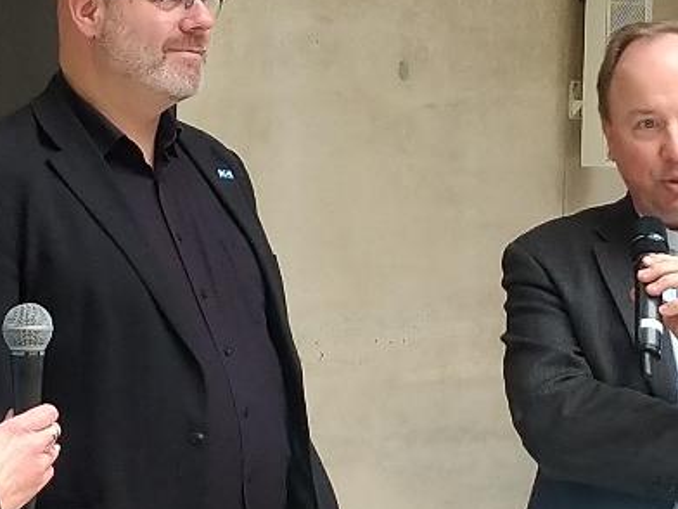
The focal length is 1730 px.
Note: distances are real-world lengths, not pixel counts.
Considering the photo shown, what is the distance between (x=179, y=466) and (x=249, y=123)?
1.96m

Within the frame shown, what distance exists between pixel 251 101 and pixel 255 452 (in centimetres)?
189

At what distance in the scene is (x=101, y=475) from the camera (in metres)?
2.38

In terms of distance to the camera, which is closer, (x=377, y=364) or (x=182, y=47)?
(x=182, y=47)

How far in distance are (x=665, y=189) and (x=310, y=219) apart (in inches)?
66.5

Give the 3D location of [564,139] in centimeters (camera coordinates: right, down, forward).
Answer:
(65, -33, 499)

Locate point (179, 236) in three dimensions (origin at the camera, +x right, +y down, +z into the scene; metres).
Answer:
(-0.24, -0.03, 2.58)

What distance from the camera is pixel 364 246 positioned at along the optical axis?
15.0 ft

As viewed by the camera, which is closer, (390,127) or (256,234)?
(256,234)

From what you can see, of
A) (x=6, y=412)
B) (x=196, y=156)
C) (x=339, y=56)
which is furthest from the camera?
(x=339, y=56)

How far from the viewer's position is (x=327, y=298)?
4488 mm

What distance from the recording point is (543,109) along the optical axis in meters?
4.96

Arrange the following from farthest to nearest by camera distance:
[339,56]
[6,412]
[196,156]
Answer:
[339,56]
[196,156]
[6,412]

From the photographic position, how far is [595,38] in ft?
16.0

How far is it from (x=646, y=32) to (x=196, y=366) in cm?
103

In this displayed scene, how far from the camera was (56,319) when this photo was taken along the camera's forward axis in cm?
238

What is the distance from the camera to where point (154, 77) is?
8.47ft

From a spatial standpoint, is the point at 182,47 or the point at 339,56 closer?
the point at 182,47

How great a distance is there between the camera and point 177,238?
2.58m

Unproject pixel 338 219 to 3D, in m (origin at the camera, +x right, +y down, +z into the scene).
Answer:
(0.00, -0.09, 4.50)

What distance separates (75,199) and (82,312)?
17 cm

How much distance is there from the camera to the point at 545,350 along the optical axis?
2.83 m

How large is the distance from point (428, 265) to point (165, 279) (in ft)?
7.55
